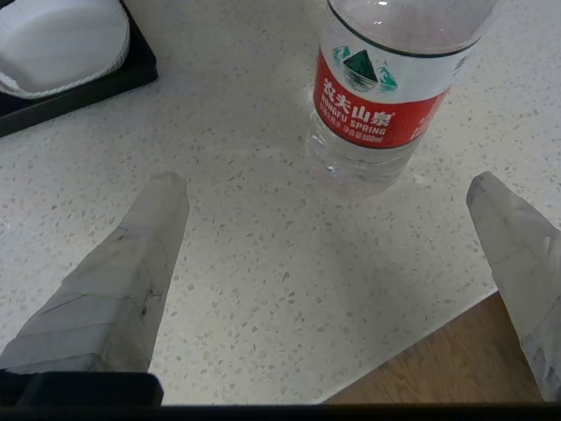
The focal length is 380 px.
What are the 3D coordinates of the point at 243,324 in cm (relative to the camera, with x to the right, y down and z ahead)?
(-1.9, 6.0, 19.7)

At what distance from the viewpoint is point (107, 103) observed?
0.260 m

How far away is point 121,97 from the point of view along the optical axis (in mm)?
262

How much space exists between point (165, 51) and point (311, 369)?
240 millimetres

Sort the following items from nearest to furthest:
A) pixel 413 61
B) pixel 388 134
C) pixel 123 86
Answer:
pixel 413 61, pixel 388 134, pixel 123 86

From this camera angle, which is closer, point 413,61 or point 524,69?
point 413,61

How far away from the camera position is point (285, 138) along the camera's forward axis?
0.248 meters

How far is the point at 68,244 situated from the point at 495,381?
3.545ft

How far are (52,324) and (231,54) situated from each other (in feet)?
0.816

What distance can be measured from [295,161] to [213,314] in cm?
10.6

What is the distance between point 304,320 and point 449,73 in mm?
135

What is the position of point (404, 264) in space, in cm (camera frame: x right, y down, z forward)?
(7.1, 3.1, 21.2)

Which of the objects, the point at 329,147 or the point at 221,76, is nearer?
the point at 329,147

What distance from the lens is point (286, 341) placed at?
19.3cm

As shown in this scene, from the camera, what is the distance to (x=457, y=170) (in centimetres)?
24.0

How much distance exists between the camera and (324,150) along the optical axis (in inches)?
7.94

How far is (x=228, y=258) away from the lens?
213 millimetres

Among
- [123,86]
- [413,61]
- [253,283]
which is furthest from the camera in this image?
[123,86]

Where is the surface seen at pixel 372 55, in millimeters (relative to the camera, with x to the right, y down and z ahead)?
(32, -53, 127)

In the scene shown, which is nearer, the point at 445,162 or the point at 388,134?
the point at 388,134

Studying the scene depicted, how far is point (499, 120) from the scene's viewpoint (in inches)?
10.15

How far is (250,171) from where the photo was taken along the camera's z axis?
0.238 metres

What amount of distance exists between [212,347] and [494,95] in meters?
0.258
